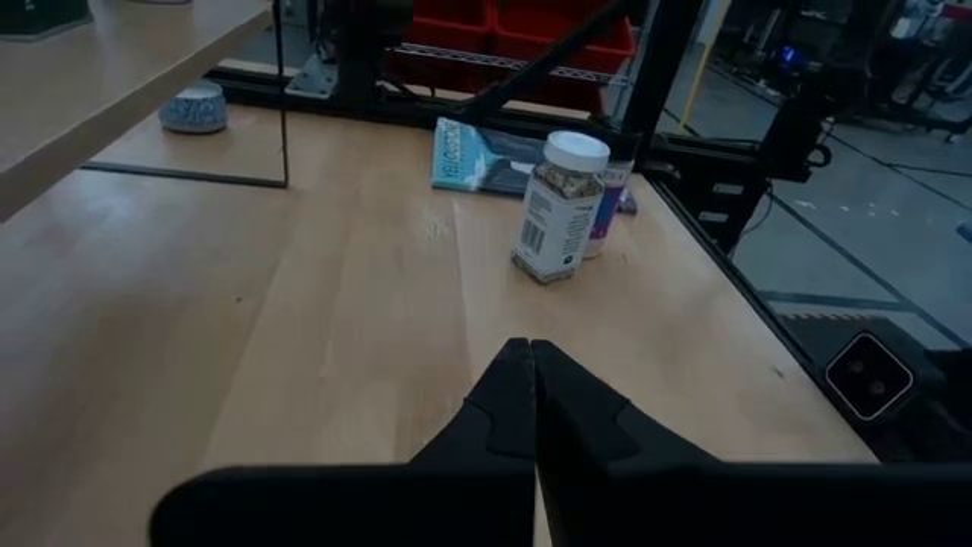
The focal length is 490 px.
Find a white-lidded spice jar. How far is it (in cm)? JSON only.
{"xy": [565, 187], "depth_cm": 34.1}
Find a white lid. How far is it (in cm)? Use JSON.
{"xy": [574, 151], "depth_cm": 33.0}
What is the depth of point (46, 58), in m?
0.187
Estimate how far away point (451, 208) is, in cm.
45.9
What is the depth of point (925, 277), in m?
2.539
